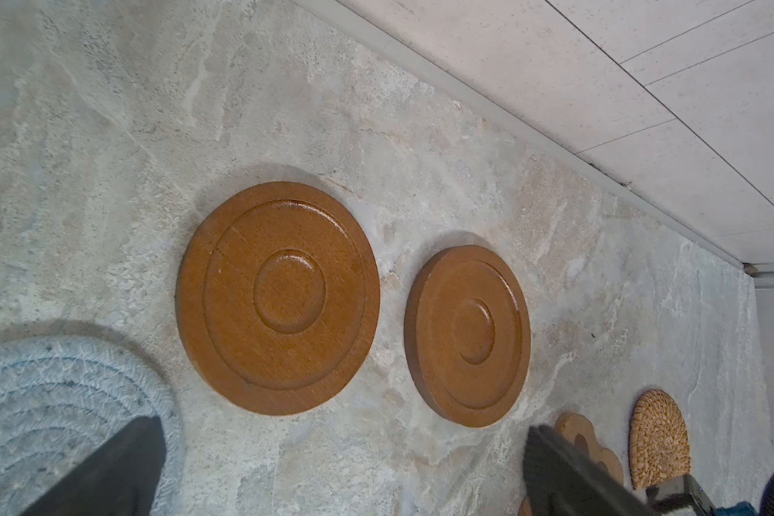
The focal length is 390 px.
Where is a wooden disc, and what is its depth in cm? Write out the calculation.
Location: (279, 278)
Endpoints: (176, 298), (379, 298)
Apparent size = 379 - 176 = 203 px
Physical size ≈ 10.9 cm
Distance = focal length · physical size / apparent size = 390 · 10.9 / 203 = 20.9 cm
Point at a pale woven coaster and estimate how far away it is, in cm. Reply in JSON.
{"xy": [658, 431], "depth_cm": 37.5}
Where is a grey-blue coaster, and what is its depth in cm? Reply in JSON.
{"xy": [7, 419], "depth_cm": 15.0}
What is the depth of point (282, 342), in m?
0.199
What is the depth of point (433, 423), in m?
0.250
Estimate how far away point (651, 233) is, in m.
0.438
